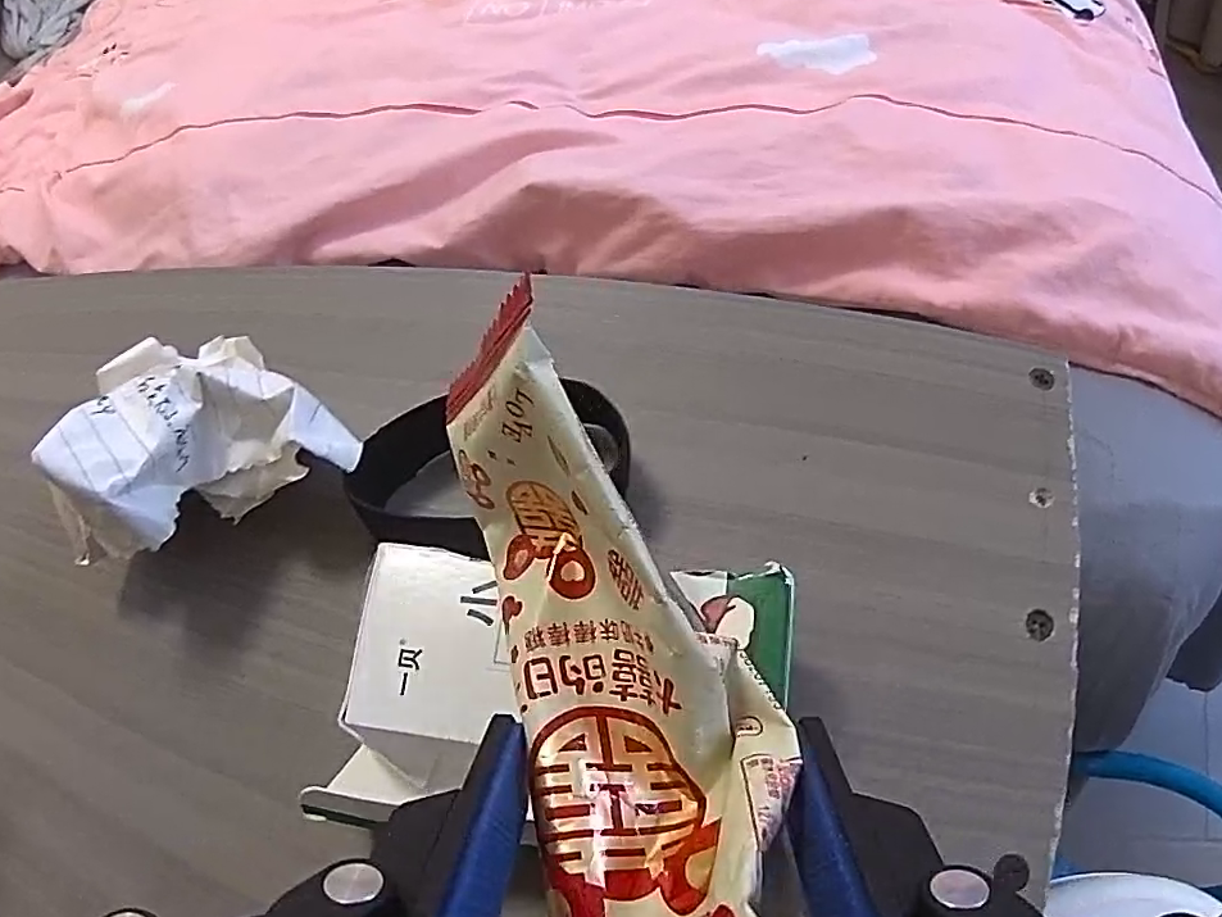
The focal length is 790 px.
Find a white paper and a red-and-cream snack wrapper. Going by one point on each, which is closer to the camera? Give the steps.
White paper: pixel (217, 425), depth ≈ 16.5 cm
Red-and-cream snack wrapper: pixel (658, 743), depth ≈ 10.5 cm
Compare the depths: 10.5 < 16.5
Closer: red-and-cream snack wrapper
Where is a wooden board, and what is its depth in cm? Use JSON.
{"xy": [67, 743], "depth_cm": 16.4}
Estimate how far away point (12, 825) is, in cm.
15.3
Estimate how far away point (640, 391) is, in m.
0.196
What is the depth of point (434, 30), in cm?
50.7
